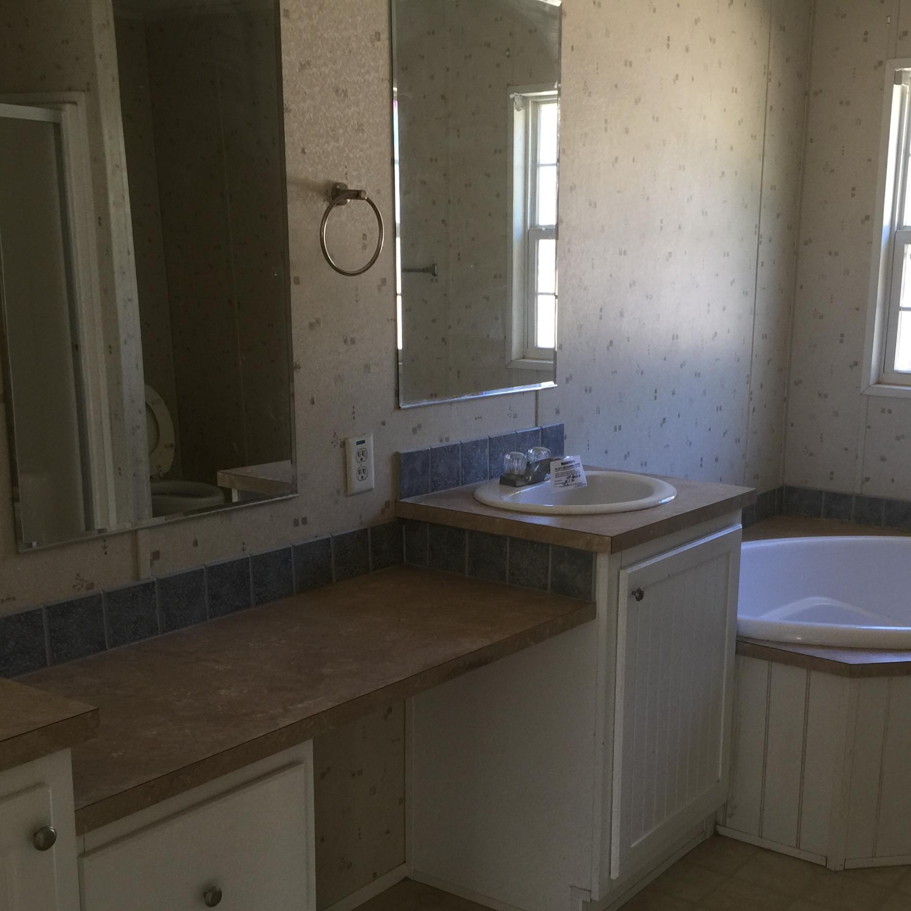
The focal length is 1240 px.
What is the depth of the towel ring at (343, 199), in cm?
238.8
